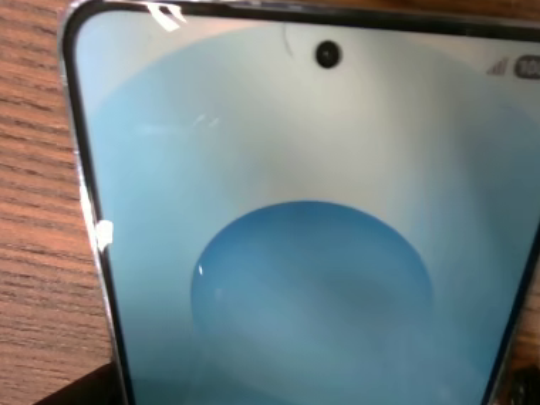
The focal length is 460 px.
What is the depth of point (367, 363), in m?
0.08
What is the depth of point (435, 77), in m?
0.06
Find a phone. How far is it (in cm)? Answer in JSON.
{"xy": [327, 148], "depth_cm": 6.4}
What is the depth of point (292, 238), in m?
0.07
